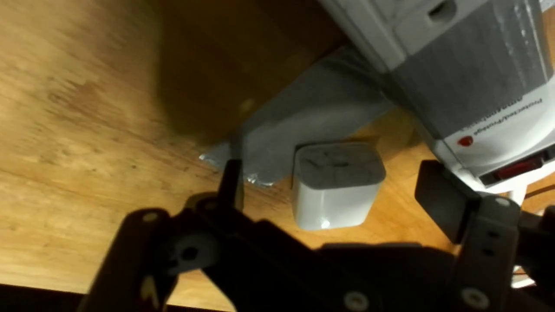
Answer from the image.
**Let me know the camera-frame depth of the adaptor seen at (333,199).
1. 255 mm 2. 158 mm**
2.

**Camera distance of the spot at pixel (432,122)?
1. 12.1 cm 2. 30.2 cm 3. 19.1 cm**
1.

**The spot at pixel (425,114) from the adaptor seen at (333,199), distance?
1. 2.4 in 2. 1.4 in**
1.

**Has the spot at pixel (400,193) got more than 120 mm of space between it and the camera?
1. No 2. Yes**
2.

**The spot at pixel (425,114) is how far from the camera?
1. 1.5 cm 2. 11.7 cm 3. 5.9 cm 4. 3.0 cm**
2.

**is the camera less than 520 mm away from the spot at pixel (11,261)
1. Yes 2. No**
1.

